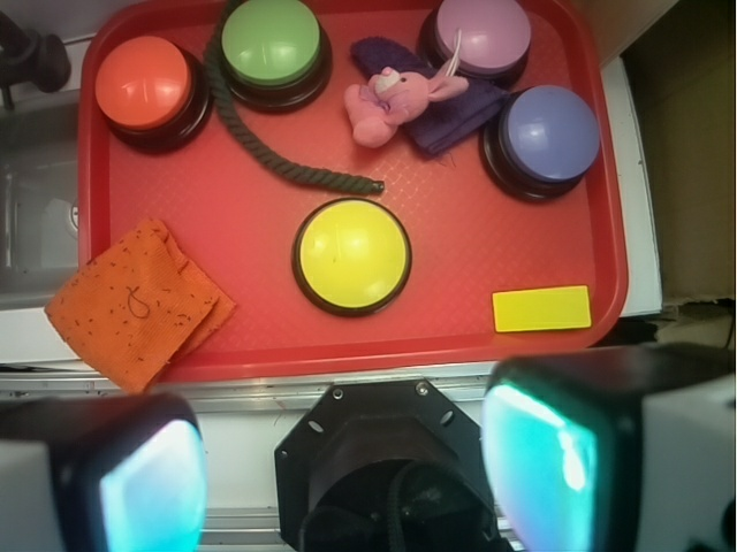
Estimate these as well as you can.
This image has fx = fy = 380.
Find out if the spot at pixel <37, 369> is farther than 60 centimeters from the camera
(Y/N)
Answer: N
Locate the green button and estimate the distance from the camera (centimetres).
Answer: <273, 40>, 25.8 centimeters
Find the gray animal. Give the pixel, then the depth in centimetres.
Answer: Not found
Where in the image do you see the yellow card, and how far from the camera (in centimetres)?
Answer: <542, 309>, 27.8 centimeters
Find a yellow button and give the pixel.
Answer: <351, 255>
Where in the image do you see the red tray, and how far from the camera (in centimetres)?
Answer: <461, 265>, 28.7 centimeters
